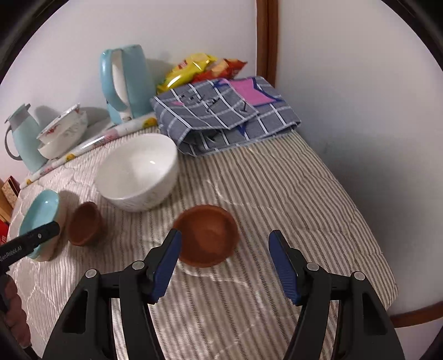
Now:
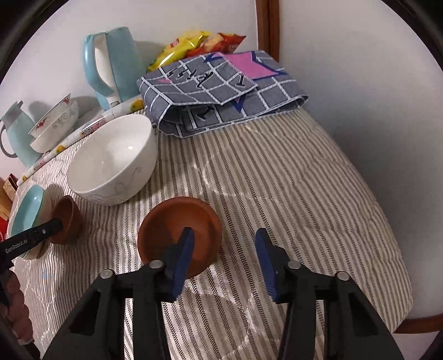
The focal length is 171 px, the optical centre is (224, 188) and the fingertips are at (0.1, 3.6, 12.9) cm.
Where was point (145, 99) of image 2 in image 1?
[162, 119]
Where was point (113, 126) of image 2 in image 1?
[136, 142]
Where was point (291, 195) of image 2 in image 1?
[286, 204]
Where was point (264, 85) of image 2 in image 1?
[263, 112]
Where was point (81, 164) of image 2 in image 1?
[108, 174]
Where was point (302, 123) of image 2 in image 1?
[295, 145]
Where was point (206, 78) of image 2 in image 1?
[214, 103]
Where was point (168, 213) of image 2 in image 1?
[192, 219]
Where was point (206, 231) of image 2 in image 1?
[224, 233]
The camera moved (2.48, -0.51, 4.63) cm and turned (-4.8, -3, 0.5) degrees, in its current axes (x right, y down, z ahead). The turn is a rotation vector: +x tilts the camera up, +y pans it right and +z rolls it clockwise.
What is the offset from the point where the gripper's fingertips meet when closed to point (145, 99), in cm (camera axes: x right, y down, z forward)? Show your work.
Same point in image 1: (162, 119)
Lens distortion: too large to triangulate
Depth by eye ≈ 21.7 cm
Right of the camera ≈ -12.2 cm
Down from the camera ≈ -13.7 cm
Offset = (right, down, depth) − fingertips = (-12.2, -13.7, 21.7) − (0.1, 3.6, 12.9) = (-12.3, -17.3, 8.8) cm
Between the fingers? no
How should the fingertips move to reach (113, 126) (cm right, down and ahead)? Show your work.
Same point in image 1: (136, 142)
Lens distortion: too large to triangulate
Depth by eye ≈ 18.3 cm
Right of the camera ≈ -15.0 cm
Down from the camera ≈ -8.4 cm
Offset = (right, down, depth) − fingertips = (-15.0, -8.4, 18.3) − (0.1, 3.6, 12.9) = (-15.1, -12.0, 5.4) cm
Between the fingers? no
